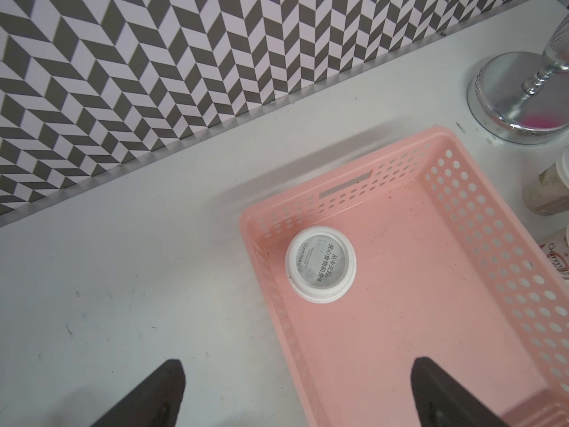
**Question:** If this image were projected onto a see-through screen, is the pink basket seen at <458, 294> on the left or right for viewers on the projector's side?
**Answer:** Right

**Question:** To group a napkin with the pink basket seen at <458, 294>, which side of the photo, left or right, should it be placed on?
**Answer:** Right

